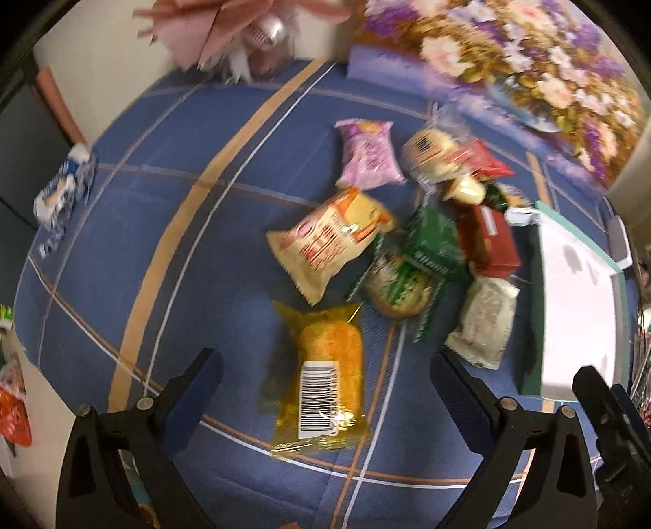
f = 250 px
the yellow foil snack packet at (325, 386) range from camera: 13.8 cm.
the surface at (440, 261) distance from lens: 16.8 cm.
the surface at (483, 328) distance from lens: 17.3 cm.
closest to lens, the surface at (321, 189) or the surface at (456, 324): The surface at (456, 324).
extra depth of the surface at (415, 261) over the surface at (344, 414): 4.1 cm.
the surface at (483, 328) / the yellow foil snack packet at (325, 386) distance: 13.8 cm.
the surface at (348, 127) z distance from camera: 23.2 cm.
